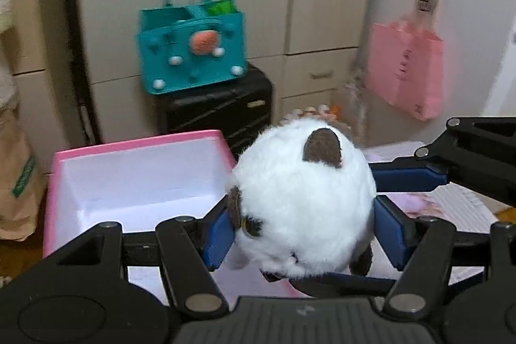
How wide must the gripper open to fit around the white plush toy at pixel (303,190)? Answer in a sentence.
The true width of the white plush toy at pixel (303,190) is 0.061 metres.
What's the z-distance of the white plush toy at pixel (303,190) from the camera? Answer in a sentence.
The white plush toy at pixel (303,190) lies at roughly 0.129 metres from the camera.
